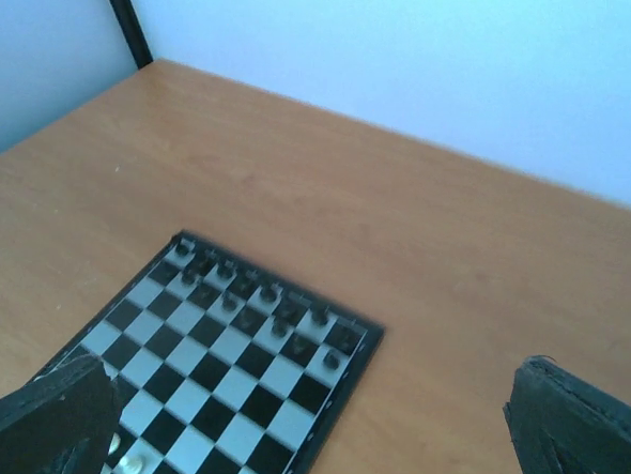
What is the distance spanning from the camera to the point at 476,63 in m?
0.512

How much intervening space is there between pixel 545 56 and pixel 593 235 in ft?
0.697

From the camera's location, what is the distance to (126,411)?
38.5cm

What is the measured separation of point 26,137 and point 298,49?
0.545 metres

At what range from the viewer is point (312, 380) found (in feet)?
1.286

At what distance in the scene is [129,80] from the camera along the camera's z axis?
0.817m

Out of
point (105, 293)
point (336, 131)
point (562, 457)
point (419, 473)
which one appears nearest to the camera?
point (562, 457)

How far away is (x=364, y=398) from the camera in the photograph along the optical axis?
393 mm

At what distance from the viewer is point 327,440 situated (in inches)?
14.67

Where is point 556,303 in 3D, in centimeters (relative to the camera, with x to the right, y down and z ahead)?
(25.1, 6.9, 44.0)

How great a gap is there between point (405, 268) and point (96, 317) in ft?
1.144

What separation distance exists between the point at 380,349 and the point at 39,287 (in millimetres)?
416

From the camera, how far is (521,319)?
0.431m

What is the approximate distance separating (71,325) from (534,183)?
1.957 ft

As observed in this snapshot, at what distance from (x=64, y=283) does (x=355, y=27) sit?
0.506m

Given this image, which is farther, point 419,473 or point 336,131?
point 336,131

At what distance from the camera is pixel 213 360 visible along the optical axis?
1.348 ft

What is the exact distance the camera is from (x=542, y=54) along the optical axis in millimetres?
462

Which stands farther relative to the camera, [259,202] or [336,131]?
[336,131]

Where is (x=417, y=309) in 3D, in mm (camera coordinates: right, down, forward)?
(108, 77, 447)

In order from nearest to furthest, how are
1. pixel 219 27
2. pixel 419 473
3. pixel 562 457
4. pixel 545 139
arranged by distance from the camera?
pixel 562 457, pixel 419 473, pixel 545 139, pixel 219 27

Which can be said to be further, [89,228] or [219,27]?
[219,27]

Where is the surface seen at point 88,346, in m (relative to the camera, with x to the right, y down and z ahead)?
(-0.237, 0.114, 0.431)
